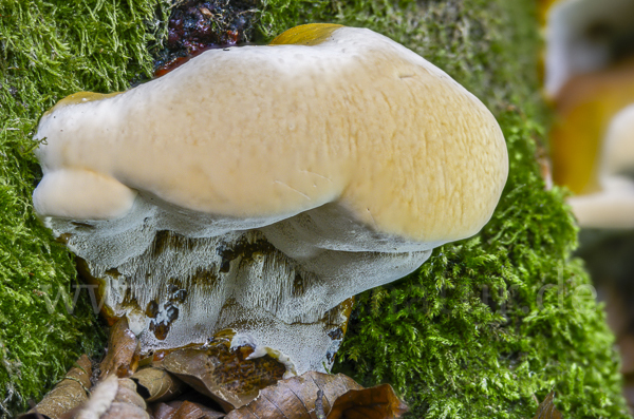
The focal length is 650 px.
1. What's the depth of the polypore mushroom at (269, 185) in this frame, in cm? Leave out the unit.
16.5
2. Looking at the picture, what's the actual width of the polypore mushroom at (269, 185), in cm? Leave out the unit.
12.5
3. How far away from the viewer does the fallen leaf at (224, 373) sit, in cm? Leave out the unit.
22.8
